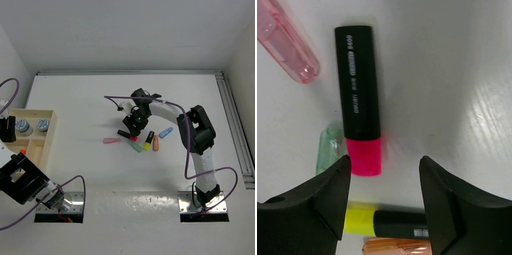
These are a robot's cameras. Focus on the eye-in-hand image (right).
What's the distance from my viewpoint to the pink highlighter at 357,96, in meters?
0.135 meters
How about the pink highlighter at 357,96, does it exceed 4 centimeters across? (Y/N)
N
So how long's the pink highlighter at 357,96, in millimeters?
104 millimeters
